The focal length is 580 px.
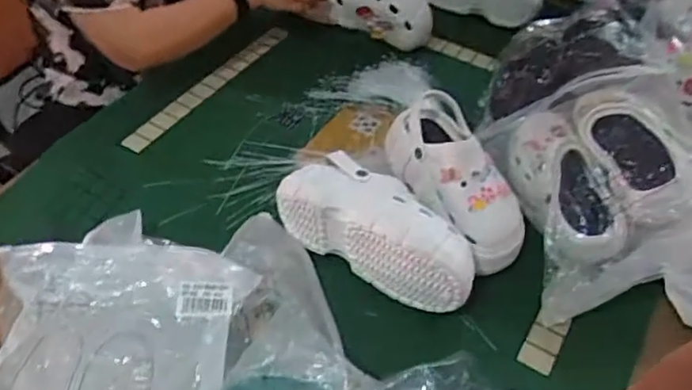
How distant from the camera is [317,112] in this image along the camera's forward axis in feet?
3.34

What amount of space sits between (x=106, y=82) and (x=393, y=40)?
56.4cm

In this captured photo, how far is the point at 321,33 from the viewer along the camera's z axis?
1.19 m

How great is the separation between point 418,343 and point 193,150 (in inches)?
18.38

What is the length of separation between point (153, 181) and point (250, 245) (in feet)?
0.71

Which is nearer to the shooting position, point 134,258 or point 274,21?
point 134,258

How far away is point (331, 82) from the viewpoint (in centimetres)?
106.4

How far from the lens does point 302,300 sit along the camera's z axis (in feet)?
2.29

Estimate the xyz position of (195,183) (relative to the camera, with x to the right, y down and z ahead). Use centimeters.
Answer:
(-22.9, -1.8, 89.3)

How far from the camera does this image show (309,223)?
2.481ft

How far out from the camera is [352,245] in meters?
0.73

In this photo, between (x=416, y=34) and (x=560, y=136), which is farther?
(x=416, y=34)

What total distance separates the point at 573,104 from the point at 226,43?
62.4cm

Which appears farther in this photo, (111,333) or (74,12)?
(74,12)

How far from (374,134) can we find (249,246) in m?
0.31

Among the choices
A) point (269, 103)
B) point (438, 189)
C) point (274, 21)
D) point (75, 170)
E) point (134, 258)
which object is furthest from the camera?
point (274, 21)

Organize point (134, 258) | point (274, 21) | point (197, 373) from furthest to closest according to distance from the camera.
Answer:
point (274, 21), point (134, 258), point (197, 373)

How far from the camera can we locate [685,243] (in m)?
0.67

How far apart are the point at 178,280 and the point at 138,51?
0.50 metres

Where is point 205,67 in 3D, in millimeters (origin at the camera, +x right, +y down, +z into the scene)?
(-264, -239, 1099)

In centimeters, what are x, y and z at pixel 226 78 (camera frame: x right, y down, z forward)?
(-22.0, -21.4, 107.9)

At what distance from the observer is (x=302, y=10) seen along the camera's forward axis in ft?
3.72

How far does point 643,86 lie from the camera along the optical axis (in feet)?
2.61
